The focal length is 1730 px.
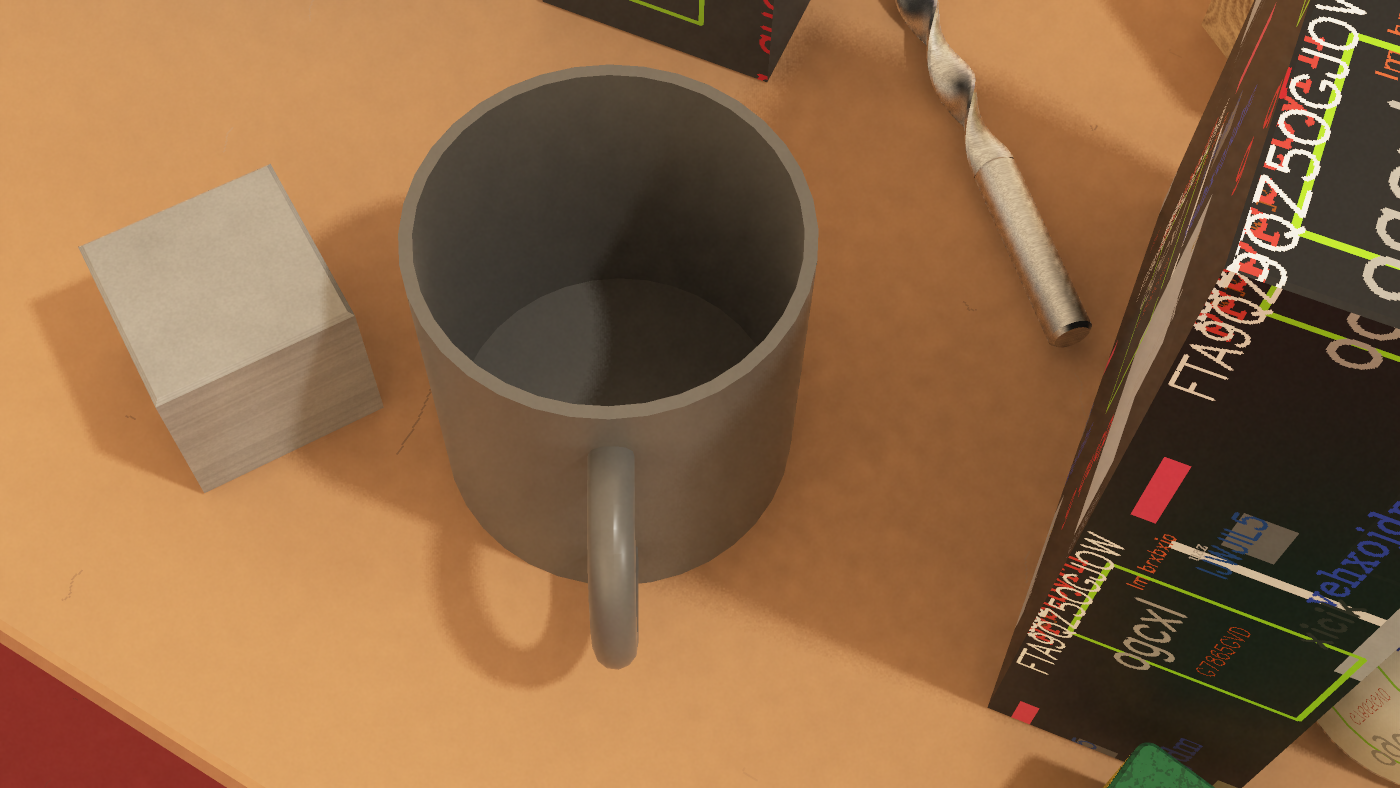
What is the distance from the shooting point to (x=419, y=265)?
15.10 inches

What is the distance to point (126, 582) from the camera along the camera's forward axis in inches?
17.01

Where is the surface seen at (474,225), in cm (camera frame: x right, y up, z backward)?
(-5.4, 4.0, -41.6)

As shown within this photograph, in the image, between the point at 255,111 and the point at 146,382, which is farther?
the point at 255,111

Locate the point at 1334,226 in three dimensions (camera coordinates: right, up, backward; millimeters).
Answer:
(89, 24, -244)

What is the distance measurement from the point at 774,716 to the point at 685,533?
50 millimetres

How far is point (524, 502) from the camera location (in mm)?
401

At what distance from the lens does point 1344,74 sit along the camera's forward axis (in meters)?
0.257

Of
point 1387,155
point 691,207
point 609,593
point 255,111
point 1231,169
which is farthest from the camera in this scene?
point 255,111

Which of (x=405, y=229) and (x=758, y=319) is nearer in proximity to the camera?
(x=405, y=229)

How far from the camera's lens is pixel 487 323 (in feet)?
1.494

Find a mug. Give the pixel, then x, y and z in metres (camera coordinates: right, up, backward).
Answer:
(612, 302), at (-0.024, 0.025, -0.467)

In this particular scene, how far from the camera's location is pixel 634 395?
0.454 meters

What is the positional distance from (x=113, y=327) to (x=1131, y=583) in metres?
0.280

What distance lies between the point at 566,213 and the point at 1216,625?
0.192m

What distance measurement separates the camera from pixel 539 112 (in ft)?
1.309

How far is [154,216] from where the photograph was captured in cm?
42.3

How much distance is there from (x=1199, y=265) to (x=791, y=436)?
0.564 ft
